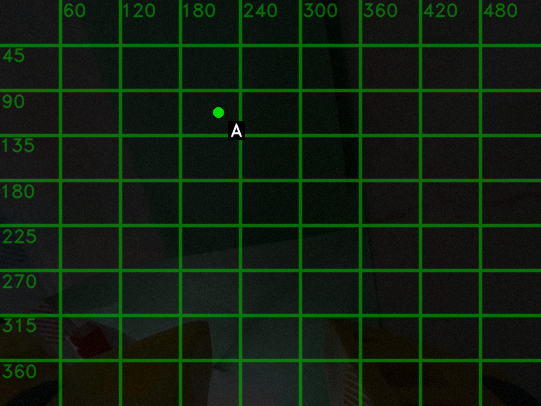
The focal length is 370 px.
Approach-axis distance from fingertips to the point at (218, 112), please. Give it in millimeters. 31 millimeters
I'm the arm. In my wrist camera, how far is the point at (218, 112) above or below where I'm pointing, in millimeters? up: 50 millimeters
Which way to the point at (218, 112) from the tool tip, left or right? left
